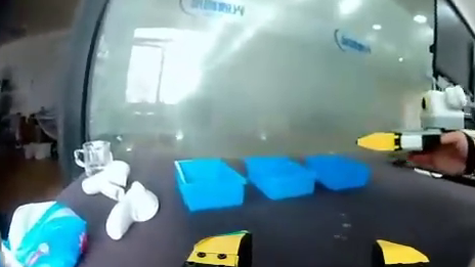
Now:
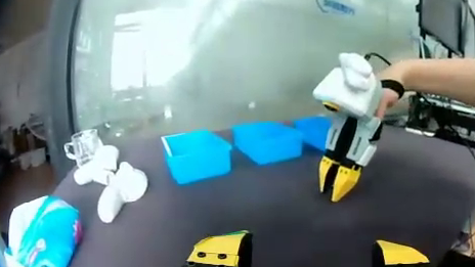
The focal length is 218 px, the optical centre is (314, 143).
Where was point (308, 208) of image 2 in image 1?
[320, 246]
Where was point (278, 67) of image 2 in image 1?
[293, 101]
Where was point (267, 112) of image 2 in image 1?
[279, 145]
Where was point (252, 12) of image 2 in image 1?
[271, 44]
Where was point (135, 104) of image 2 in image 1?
[147, 120]
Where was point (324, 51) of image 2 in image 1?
[338, 88]
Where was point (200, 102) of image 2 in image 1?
[213, 129]
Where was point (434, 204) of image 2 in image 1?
[441, 245]
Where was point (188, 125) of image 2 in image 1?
[200, 150]
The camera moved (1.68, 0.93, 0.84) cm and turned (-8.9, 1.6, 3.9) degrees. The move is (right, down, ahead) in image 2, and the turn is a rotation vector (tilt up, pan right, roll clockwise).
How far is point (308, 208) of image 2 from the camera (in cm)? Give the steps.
Same point in image 1: (320, 246)
Lens distortion: too large to triangulate
Depth by eye ≈ 29.3 cm
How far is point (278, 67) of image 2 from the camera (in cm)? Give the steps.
Same point in image 1: (293, 101)
Lens distortion: small
Without the rotation = (293, 101) rotated by (8.9, -1.6, -3.9) degrees = (282, 66)
Disparity in x = 282 - 278 = 4 px, too small to triangulate
Depth by eye ≈ 77.6 cm
